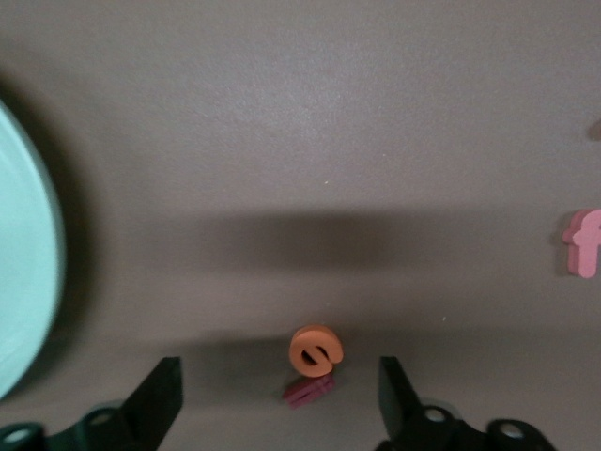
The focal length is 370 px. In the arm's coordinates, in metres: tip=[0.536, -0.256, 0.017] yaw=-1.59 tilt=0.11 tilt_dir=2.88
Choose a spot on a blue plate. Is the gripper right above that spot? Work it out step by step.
Blue plate: at (32, 240)
Where the gripper would land: (284, 339)
Error right in the picture ≈ -0.118 m
Error up in the picture ≈ 0.058 m
Picture right, in the arm's axes = (cos(yaw), sin(yaw)) = (cos(-1.59), sin(-1.59)) = (-0.019, -1.000)
Picture up, in the arm's axes = (-sin(yaw), cos(yaw)) = (1.000, -0.019)
Move = error right × picture right + error up × picture up = -0.118 × (-0.019, -1.000) + 0.058 × (1.000, -0.019) = (0.060, 0.117) m
Target = tip + move = (0.536, -0.256) + (0.060, 0.117) = (0.596, -0.139) m
Length of the move = √(0.060² + 0.117²) = 0.131 m
Lined up (within 0.02 m)? 0.131 ≥ 0.02, so no
